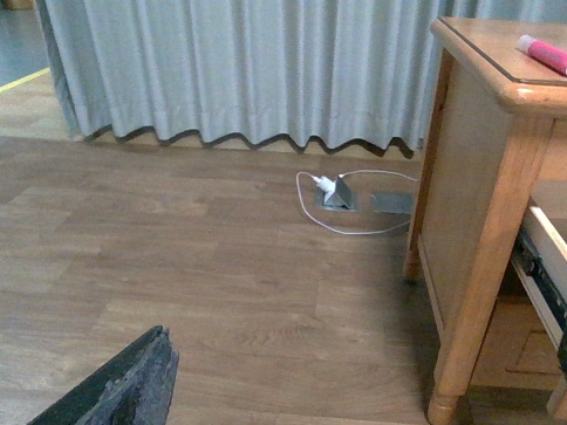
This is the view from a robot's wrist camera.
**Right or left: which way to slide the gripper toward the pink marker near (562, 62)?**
I'd say right.

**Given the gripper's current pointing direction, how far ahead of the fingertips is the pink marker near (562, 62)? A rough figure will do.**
The pink marker near (562, 62): 36 centimetres.

